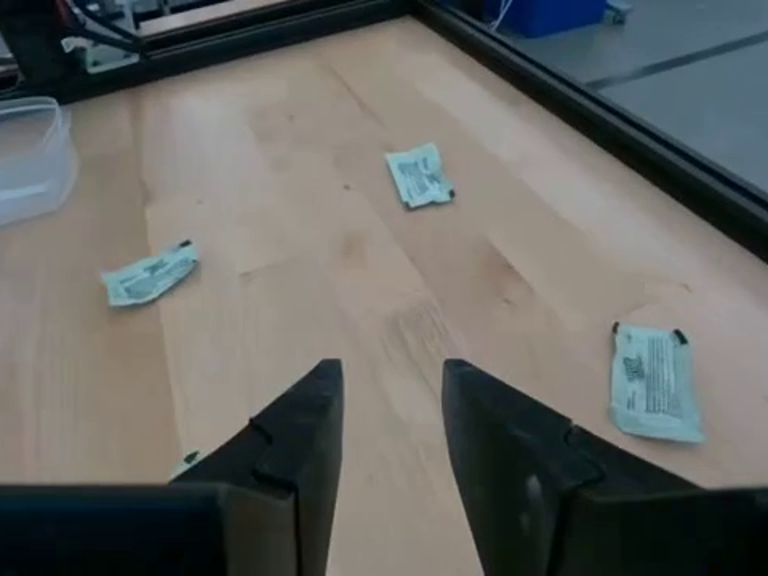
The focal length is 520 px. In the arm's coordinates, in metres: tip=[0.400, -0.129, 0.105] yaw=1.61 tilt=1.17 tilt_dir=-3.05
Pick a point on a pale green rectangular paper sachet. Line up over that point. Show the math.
Pale green rectangular paper sachet: pixel (655, 413)
Going straight down, the gripper lands at: (408, 567)
Offset right in the picture ≈ 0.106 m
Offset up in the picture ≈ 0.053 m
Picture right, in the arm's axes = (cos(yaw), sin(yaw)) = (cos(1.61), sin(1.61)) = (-0.039, 0.999)
Picture up, in the arm's axes = (-sin(yaw), cos(yaw)) = (-0.999, -0.039)
Move = offset right × picture right + offset up × picture up = 0.106 × (-0.039, 0.999) + 0.053 × (-0.999, -0.039) = (-0.057, 0.104) m
Goal = tip + move = (0.400, -0.129) + (-0.057, 0.104) = (0.343, -0.025) m
Length of the move = √((-0.057)² + 0.104²) = 0.119 m
Lined up before moving (within 0.02 m)? 0.119 ≥ 0.02, so no
